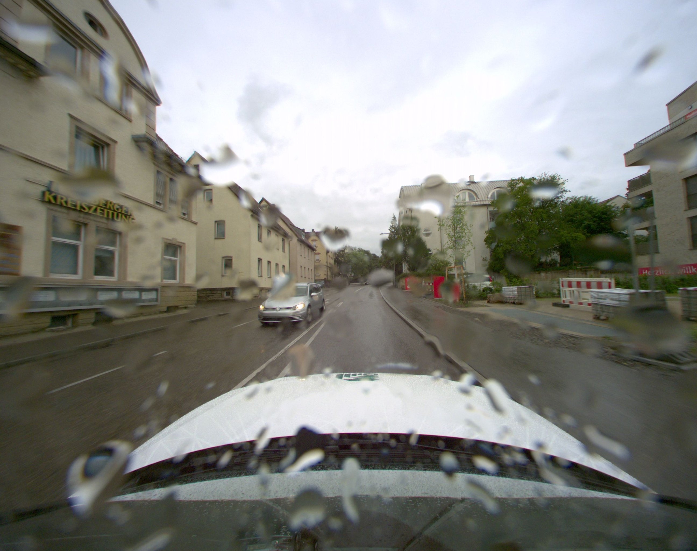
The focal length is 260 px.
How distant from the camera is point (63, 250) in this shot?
28.9ft

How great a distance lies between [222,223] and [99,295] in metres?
13.7

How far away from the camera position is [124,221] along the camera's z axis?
34.1 feet

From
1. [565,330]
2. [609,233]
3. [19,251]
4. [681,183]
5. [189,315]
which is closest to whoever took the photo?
[565,330]

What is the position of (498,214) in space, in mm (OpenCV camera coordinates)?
(20079, -8114, 36044)

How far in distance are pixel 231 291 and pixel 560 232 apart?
31.9 m

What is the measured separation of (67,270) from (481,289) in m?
19.6

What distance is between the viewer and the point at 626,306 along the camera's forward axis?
21.0 ft

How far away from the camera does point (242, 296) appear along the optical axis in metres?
21.2

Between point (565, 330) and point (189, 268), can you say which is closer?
point (565, 330)

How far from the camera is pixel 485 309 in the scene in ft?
33.2

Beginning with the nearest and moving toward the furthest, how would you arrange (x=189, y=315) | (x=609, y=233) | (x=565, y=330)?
(x=565, y=330), (x=189, y=315), (x=609, y=233)

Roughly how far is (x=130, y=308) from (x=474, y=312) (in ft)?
44.6

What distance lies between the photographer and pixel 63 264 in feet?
28.7

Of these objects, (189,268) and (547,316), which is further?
(189,268)

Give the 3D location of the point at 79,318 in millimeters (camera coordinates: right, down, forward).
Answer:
(-9239, 1502, 8816)

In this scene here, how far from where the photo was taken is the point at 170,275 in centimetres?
1338

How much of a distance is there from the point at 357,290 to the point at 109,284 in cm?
2805

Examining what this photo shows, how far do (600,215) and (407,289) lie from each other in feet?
83.7

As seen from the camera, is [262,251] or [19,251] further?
[262,251]

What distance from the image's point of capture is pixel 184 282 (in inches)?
542

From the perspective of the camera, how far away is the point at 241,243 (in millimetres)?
21524

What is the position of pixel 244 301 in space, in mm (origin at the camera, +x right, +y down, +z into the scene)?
(-8363, 2093, 19989)
